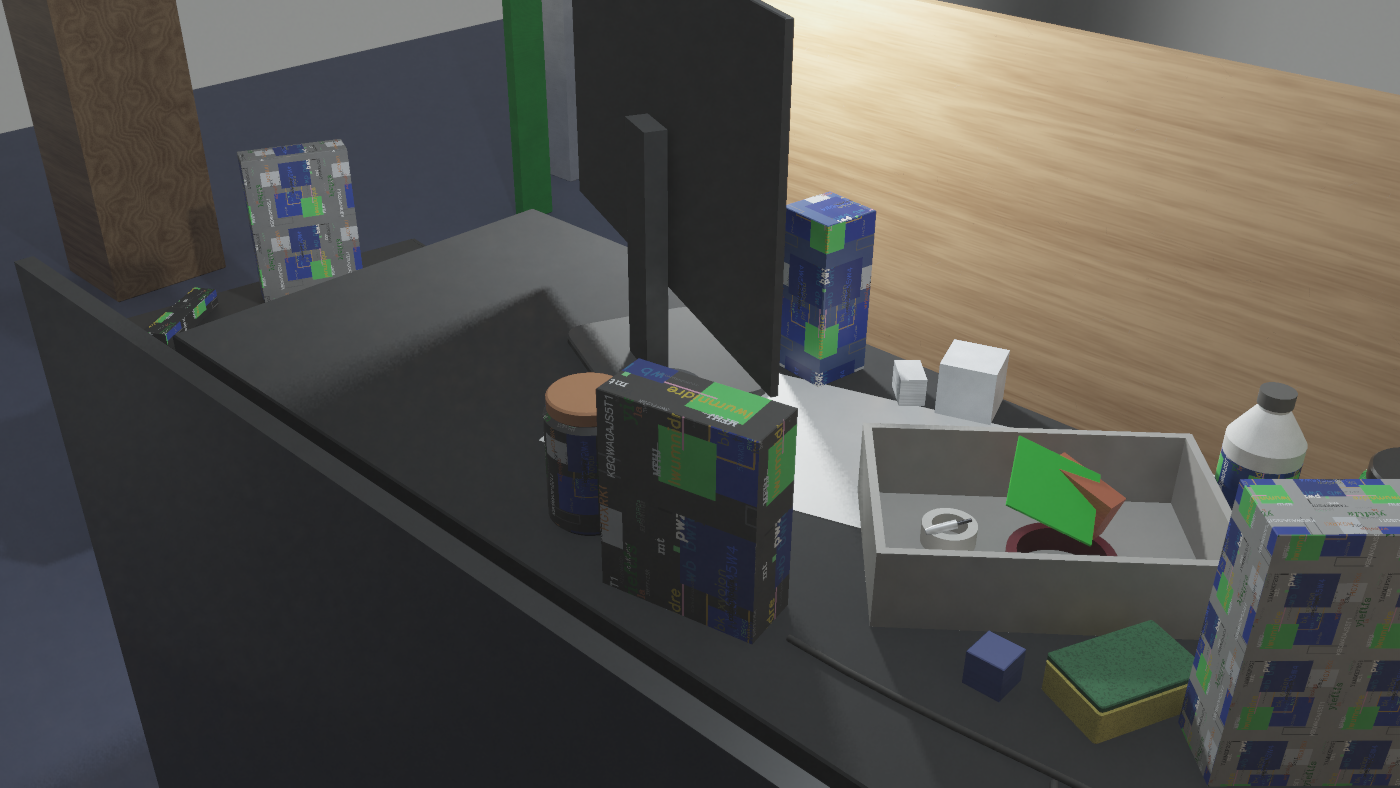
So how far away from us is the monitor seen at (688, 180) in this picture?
127.9 cm
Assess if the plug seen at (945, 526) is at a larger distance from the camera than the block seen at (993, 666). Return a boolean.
True
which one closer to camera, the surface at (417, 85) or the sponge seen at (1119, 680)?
The sponge seen at (1119, 680)
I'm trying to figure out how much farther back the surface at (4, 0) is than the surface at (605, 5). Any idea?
195.7 cm
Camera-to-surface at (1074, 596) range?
105.3 cm
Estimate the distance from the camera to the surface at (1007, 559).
103.8 cm
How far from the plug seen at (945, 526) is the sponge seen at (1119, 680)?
22.3 cm
